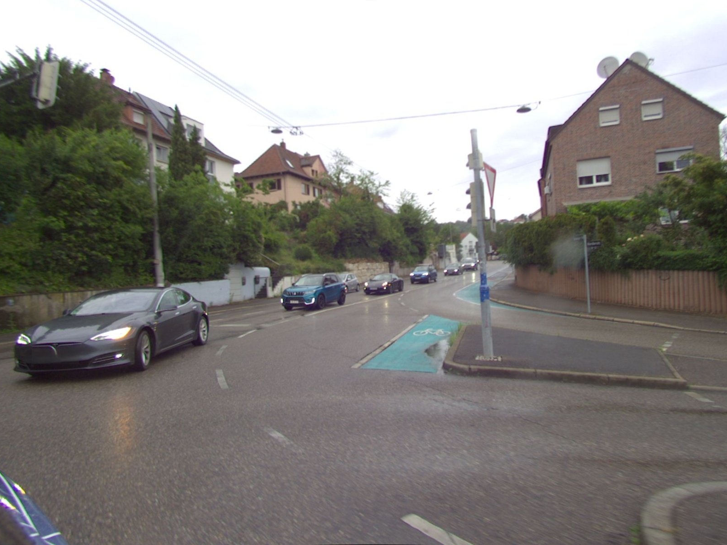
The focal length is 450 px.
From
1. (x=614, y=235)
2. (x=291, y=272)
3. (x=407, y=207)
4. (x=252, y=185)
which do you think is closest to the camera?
(x=614, y=235)

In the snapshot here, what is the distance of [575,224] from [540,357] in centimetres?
1509

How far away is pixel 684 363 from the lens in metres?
9.07

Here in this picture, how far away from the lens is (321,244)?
41.8 meters

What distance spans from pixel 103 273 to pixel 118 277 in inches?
24.2

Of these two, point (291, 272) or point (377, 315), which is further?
point (291, 272)

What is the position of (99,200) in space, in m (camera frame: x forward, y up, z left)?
(20.51, 3.11, 11.77)

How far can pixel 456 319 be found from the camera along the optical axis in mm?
18091

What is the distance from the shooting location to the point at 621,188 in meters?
26.2

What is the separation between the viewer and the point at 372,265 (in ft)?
173

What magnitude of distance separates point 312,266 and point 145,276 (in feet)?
62.4

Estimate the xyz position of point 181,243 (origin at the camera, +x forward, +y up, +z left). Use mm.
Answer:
(24039, 1466, 9541)

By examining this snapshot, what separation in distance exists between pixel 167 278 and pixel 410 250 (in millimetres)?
44896

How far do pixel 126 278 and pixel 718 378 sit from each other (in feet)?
72.4

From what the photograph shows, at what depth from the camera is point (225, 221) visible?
26.2 metres

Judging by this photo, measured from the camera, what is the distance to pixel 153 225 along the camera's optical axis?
21.3 m

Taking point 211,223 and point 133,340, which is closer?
point 133,340

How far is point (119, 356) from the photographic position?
303 inches

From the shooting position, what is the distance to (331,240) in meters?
40.8

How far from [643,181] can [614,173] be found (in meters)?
1.63

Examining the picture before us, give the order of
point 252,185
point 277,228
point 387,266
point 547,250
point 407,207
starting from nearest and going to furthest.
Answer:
point 547,250 → point 277,228 → point 252,185 → point 387,266 → point 407,207

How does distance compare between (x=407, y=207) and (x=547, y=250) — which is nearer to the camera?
(x=547, y=250)

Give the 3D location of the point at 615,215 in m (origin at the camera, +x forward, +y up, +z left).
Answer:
(23.51, 2.90, -13.24)
